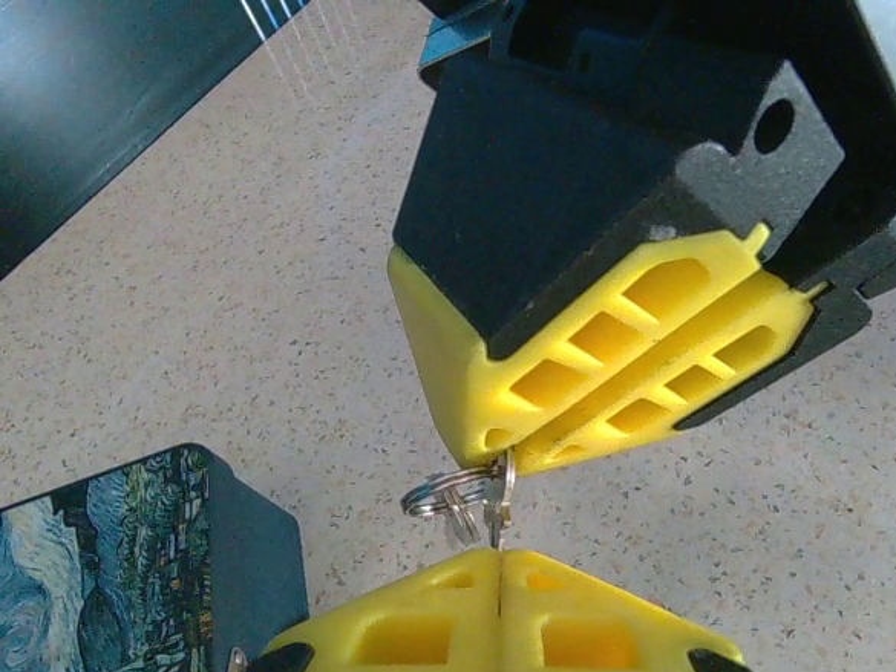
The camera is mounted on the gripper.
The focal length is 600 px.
**Question:** does the box near (140, 599) fall within 0.1 m of gripper tips
Write 1 for yes and 0 for no.
**Answer:** 0

